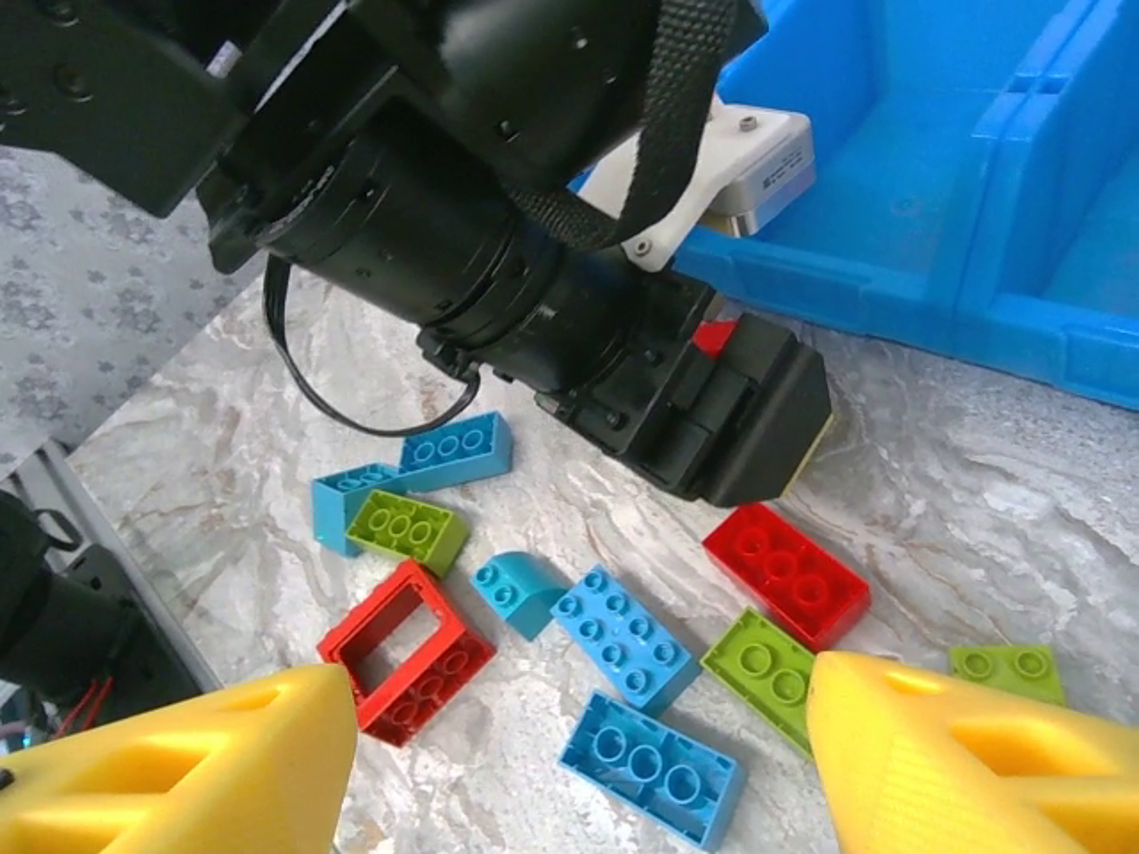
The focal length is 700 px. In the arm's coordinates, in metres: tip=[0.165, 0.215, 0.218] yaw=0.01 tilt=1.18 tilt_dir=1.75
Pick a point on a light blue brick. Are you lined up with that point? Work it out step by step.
Light blue brick: at (634, 757)
Spot straight below the gripper: below the image
Gap right in the image ≈ -0.052 m
Gap up in the image ≈ 0.043 m
Image right, in the arm's axes = (cos(yaw), sin(yaw)) = (cos(0.01), sin(0.01)) = (1.000, 0.010)
Image up, in the arm's axes = (-sin(yaw), cos(yaw)) = (-0.010, 1.000)
Move = gap right × image right + gap up × image up = -0.052 × (1.000, 0.010) + 0.043 × (-0.010, 1.000) = (-0.052, 0.042) m
New position = tip + move = (0.165, 0.215) + (-0.052, 0.042) = (0.113, 0.257) m
Distance to move = √((-0.052)² + 0.042²) = 0.067 m
Lined up (within 0.02 m)? 0.067 ≥ 0.02, so no
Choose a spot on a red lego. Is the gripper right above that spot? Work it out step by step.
Red lego: at (394, 710)
Spot straight below the gripper: below the image
Gap right in the image ≈ -0.162 m
Gap up in the image ≈ 0.074 m
Image right, in the arm's axes = (cos(yaw), sin(yaw)) = (cos(0.01), sin(0.01)) = (1.000, 0.010)
Image up, in the arm's axes = (-sin(yaw), cos(yaw)) = (-0.010, 1.000)
Move = gap right × image right + gap up × image up = -0.162 × (1.000, 0.010) + 0.074 × (-0.010, 1.000) = (-0.163, 0.072) m
New position = tip + move = (0.165, 0.215) + (-0.163, 0.072) = (0.002, 0.287) m
Distance to move = √((-0.163)² + 0.072²) = 0.178 m
Lined up (within 0.02 m)? 0.178 ≥ 0.02, so no
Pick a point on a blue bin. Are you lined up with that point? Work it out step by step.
Blue bin: at (967, 223)
Spot straight below the gripper: below the image
Gap right in the image ≈ 0.121 m
Gap up in the image ≈ 0.204 m
Image right, in the arm's axes = (cos(yaw), sin(yaw)) = (cos(0.01), sin(0.01)) = (1.000, 0.010)
Image up, in the arm's axes = (-sin(yaw), cos(yaw)) = (-0.010, 1.000)
Move = gap right × image right + gap up × image up = 0.121 × (1.000, 0.010) + 0.204 × (-0.010, 1.000) = (0.119, 0.205) m
New position = tip + move = (0.165, 0.215) + (0.119, 0.205) = (0.284, 0.420) m
Distance to move = √(0.119² + 0.205²) = 0.237 m
Lined up (within 0.02 m)? 0.237 ≥ 0.02, so no
